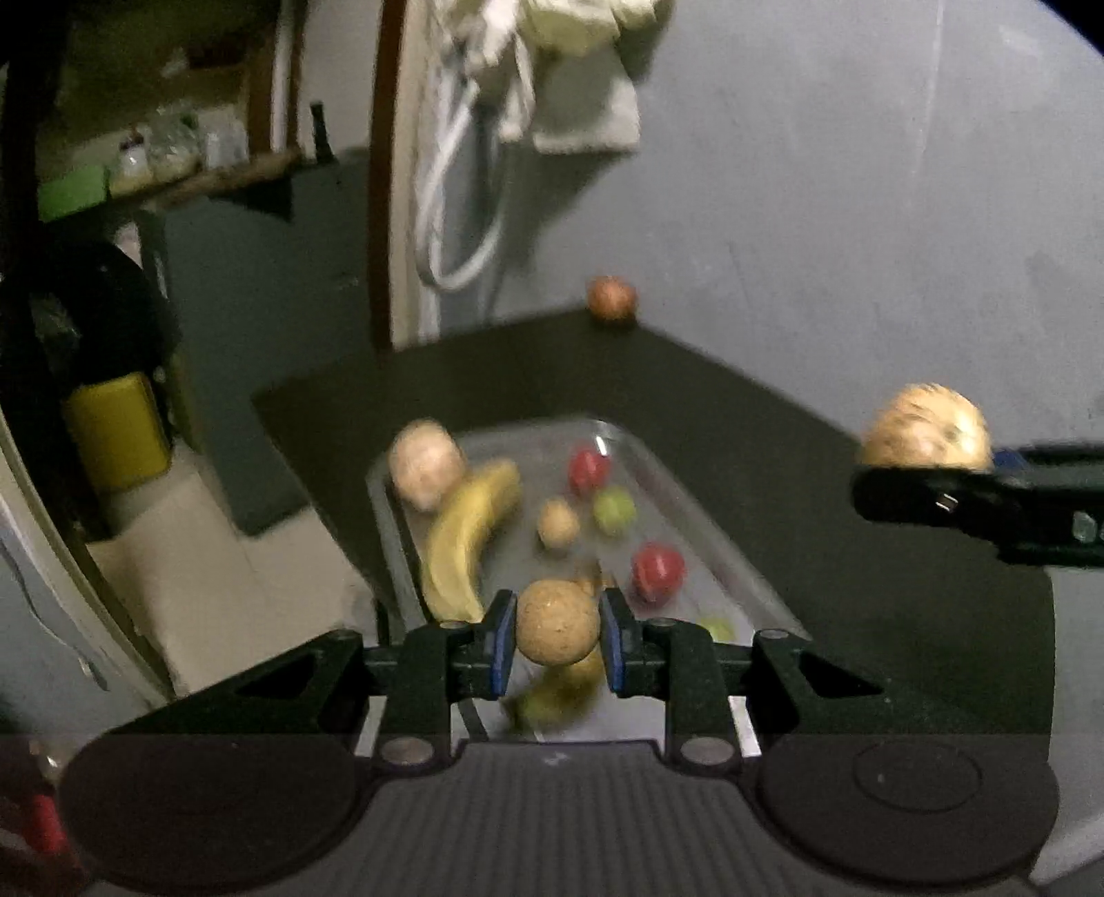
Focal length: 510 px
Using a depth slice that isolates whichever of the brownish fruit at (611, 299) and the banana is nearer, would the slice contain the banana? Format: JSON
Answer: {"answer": "yes"}
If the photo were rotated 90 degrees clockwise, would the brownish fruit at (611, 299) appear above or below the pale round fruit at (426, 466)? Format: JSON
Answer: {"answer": "below"}
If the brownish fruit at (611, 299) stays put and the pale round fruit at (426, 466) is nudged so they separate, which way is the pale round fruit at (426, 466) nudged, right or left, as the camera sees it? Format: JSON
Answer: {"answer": "left"}
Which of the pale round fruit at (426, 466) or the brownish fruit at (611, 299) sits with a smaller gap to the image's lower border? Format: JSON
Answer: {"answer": "the pale round fruit"}
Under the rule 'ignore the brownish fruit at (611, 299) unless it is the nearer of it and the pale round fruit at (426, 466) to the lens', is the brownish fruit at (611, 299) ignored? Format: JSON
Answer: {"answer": "yes"}
